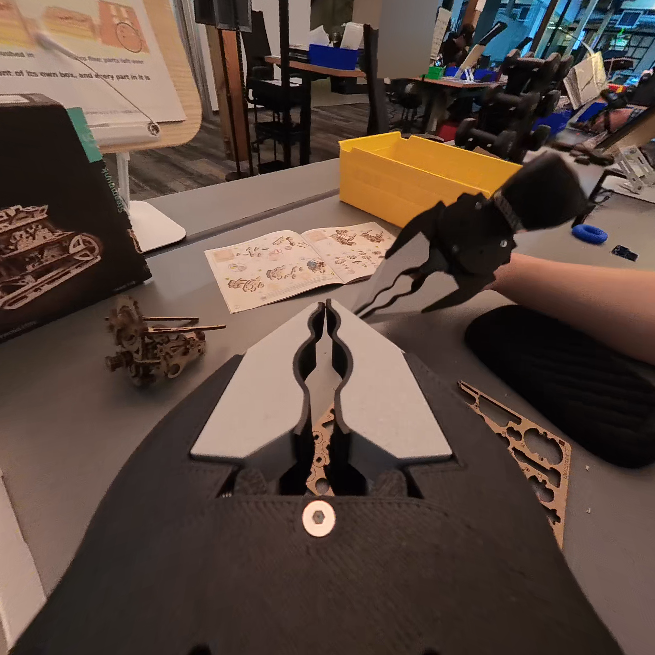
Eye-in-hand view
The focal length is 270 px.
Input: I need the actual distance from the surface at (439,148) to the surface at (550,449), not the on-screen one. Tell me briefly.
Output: Looks like 57.9 centimetres.
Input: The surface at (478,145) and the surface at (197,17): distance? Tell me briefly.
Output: roughly 211.5 centimetres
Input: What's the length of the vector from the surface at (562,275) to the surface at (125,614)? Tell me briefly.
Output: Close to 39.6 centimetres.
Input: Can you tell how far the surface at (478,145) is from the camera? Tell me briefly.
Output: About 90.7 centimetres.
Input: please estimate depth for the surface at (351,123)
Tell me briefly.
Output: 454.7 centimetres or so.
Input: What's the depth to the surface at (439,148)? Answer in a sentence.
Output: It's 56.7 centimetres away.
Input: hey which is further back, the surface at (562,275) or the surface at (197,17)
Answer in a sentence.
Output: I think the surface at (197,17).
